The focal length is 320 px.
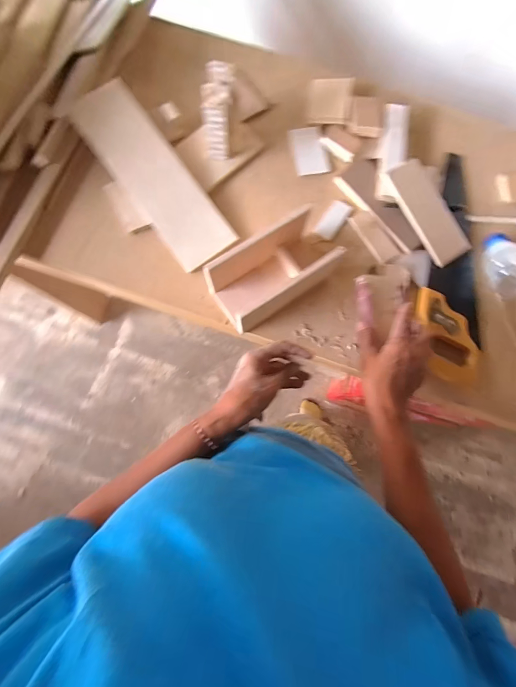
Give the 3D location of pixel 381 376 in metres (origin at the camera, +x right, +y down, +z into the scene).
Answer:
(0.144, 0.039, 0.368)

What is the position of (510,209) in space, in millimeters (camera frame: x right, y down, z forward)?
(437, -232, 550)

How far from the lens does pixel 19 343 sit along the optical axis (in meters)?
1.225

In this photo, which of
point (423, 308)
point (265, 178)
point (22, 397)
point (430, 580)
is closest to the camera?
point (430, 580)

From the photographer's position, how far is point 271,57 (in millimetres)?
629

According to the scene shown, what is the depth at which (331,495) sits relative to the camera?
25.4 cm

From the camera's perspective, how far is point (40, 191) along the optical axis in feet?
1.668

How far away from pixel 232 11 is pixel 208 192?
0.572 meters

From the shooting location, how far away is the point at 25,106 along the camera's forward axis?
0.508m

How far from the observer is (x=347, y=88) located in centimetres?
55.0

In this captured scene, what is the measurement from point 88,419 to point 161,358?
1.158 ft

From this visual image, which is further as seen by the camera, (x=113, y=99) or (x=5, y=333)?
(x=5, y=333)

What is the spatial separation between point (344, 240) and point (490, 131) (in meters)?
0.333

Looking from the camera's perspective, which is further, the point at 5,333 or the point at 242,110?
the point at 5,333

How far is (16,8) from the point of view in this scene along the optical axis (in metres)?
0.525

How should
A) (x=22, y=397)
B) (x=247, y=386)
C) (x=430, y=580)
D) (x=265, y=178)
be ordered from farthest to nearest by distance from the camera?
(x=22, y=397), (x=265, y=178), (x=247, y=386), (x=430, y=580)

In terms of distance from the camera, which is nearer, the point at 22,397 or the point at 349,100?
the point at 349,100

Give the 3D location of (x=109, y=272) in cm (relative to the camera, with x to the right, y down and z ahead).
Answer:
(-23.6, -11.2, 50.5)

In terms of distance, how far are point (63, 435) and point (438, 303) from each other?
51.25 inches

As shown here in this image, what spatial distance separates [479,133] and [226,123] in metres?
0.451

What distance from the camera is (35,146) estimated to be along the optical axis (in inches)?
19.90

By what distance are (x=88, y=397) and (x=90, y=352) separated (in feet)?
0.581

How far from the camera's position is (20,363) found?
3.957 feet
